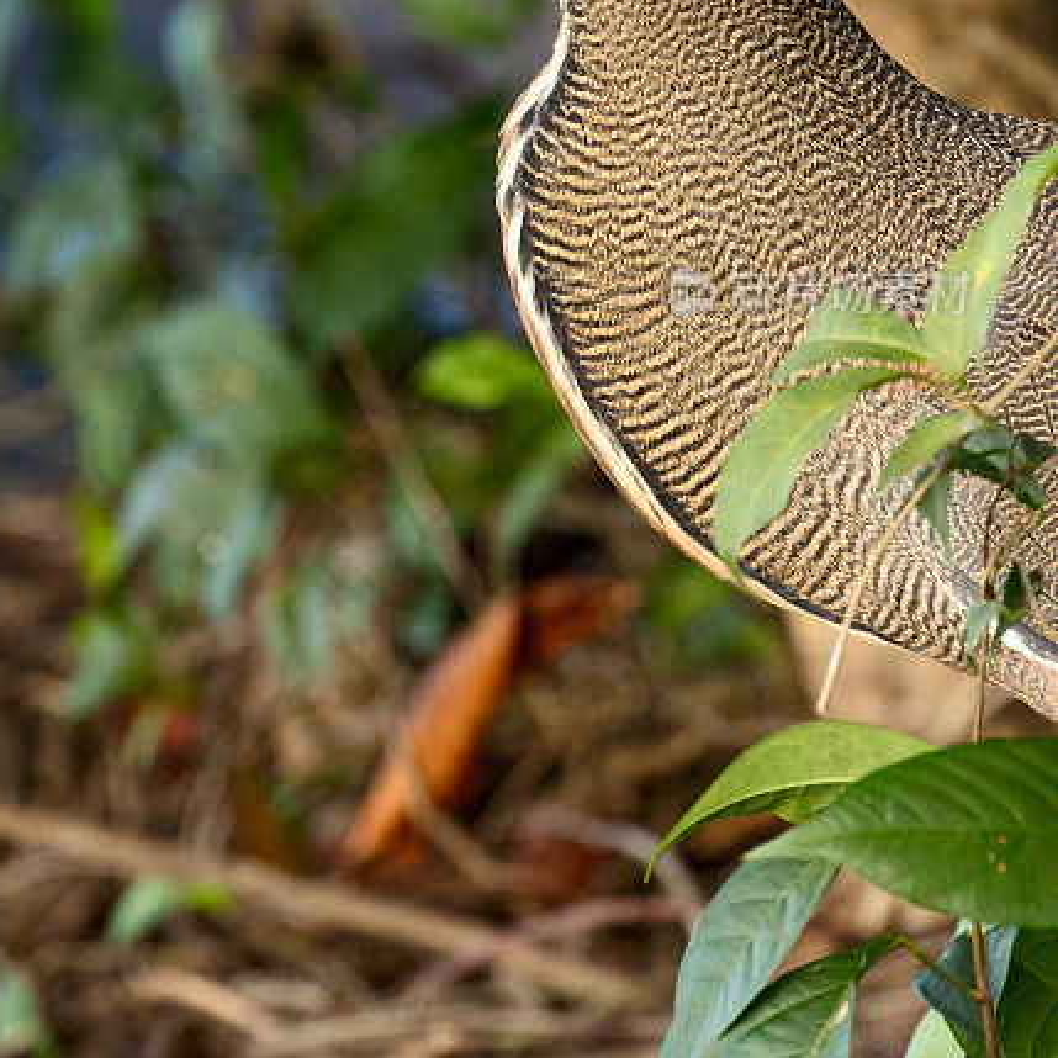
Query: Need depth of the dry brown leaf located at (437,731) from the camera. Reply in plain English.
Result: About 0.951 meters from the camera.
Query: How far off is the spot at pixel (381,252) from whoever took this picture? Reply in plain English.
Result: Looks like 0.949 meters.
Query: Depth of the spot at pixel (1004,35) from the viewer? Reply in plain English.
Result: 0.809 meters from the camera.
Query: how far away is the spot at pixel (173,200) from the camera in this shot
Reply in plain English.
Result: Around 1.114 meters.
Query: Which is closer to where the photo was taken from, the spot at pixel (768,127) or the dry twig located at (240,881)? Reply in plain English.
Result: The closer one is the spot at pixel (768,127).
